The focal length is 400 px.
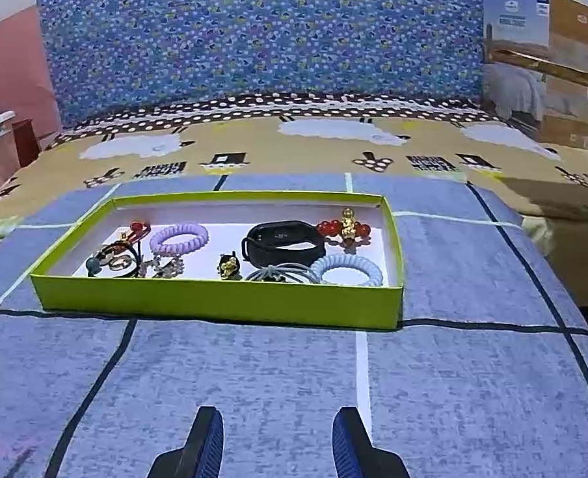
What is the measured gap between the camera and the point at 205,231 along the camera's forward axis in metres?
0.36

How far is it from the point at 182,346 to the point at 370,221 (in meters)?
0.21

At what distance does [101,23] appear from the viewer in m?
1.26

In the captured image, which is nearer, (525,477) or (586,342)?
(525,477)

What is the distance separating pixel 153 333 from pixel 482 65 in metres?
1.58

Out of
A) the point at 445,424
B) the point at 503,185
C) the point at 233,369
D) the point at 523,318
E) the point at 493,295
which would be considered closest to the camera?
the point at 445,424

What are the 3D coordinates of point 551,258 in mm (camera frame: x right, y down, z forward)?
(442, 12, 587)

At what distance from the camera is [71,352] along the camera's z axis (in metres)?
0.23

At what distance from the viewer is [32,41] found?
1.23 m

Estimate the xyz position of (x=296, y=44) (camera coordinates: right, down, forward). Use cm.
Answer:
(1.5, -72.2, 135.3)

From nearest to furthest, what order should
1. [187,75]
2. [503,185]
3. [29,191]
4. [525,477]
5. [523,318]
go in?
[525,477] < [523,318] < [503,185] < [29,191] < [187,75]

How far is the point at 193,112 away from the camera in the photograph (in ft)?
4.27

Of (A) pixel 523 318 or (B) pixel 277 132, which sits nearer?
(A) pixel 523 318

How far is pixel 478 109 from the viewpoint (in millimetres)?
1379

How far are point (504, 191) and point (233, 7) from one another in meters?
1.14

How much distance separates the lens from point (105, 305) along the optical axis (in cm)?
26.7

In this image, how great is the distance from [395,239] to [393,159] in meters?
0.56

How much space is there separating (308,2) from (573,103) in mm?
953

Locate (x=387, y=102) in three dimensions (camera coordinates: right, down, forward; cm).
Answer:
(33.4, -50.3, 136.8)

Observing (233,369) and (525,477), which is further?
(233,369)

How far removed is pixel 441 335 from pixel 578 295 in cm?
58.6

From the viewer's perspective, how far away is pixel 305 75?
141.0cm

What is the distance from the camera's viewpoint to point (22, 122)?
1239mm
